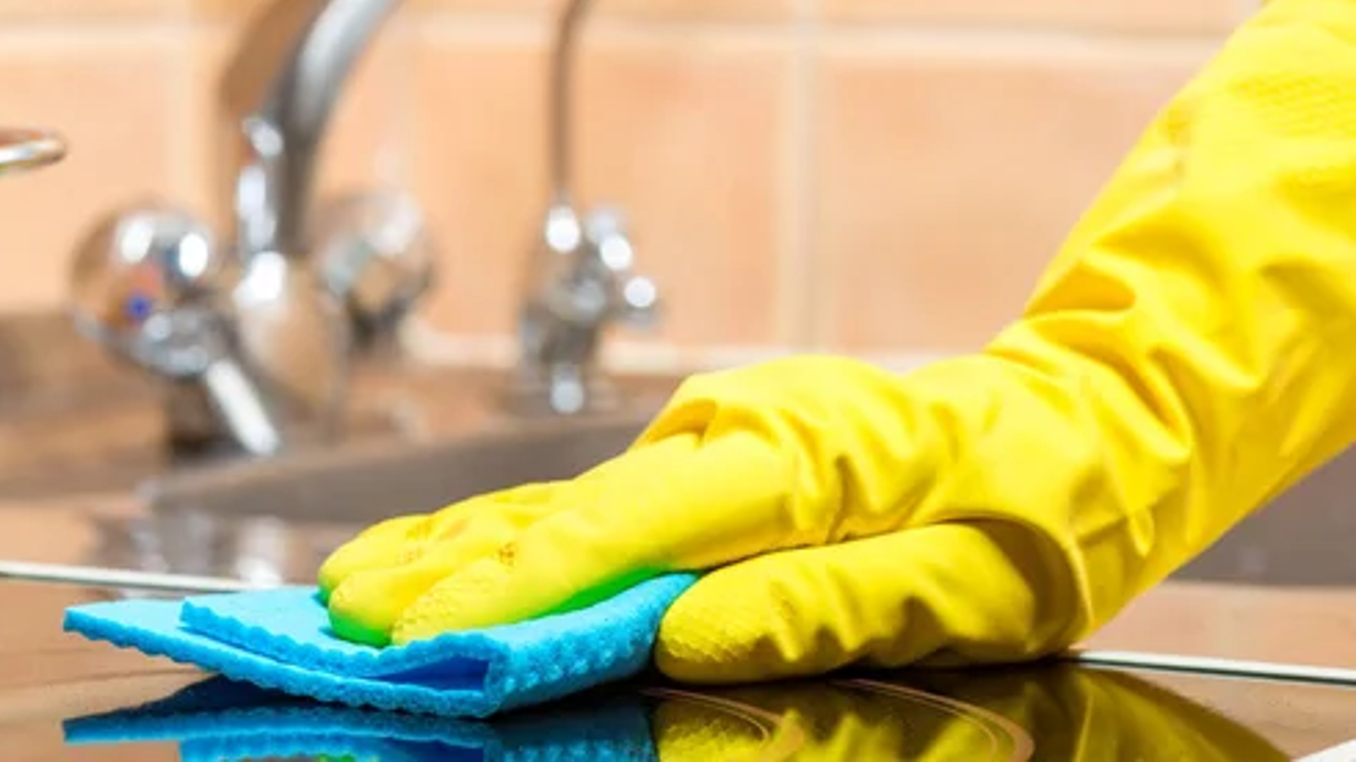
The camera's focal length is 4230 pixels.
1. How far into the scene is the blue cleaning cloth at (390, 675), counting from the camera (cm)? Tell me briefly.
Somewhere near 102.5 cm.
